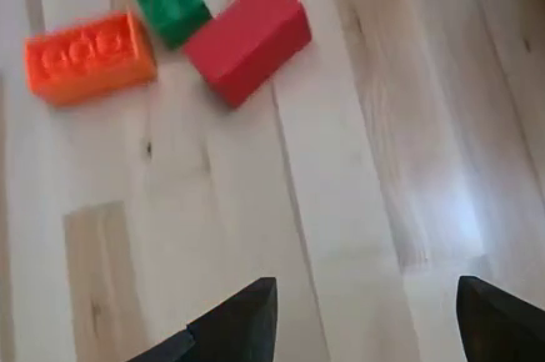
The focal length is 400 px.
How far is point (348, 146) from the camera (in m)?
0.215
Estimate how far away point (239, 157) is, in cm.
22.0
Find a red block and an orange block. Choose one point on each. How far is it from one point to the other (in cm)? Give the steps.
Red block: at (246, 43), depth ≈ 19.8 cm
Orange block: at (88, 60), depth ≈ 21.6 cm
Offset across the image ≈ 9.0 cm
Depth offset = 21.6 - 19.8 = 1.8 cm
Total distance = sqrt(offset across the image^2 + depth offset^2) = sqrt(9.0^2 + 1.8^2) = 9.2 cm
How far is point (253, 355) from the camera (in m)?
0.084
